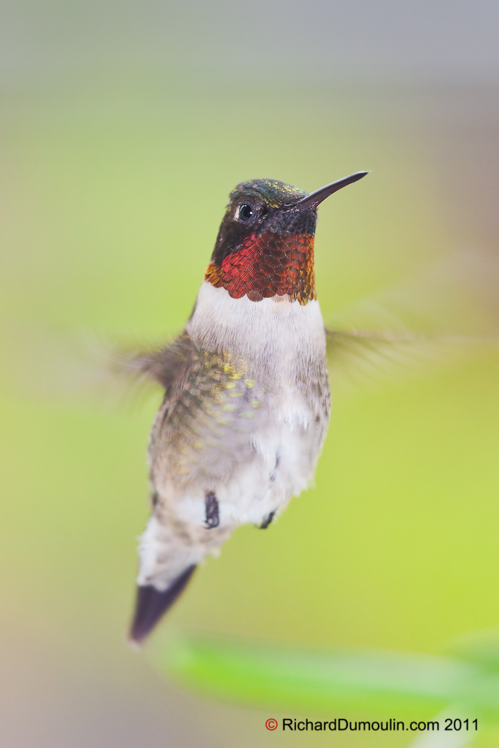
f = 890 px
Query: For my depth test, please say which of the point at (287,235) and the point at (358,330) is the farther object. Tell me briefly.
Result: The point at (358,330) is more distant.
Query: How far back from the lens is the hummingbird located at (238,392)? Give it in cm. Tell me briefly.
Result: Roughly 13.2 cm from the viewpoint.
Query: distance from camera to the point at (107,346)? Give it in cm. Tell me briefly.
Result: Close to 13.1 cm.
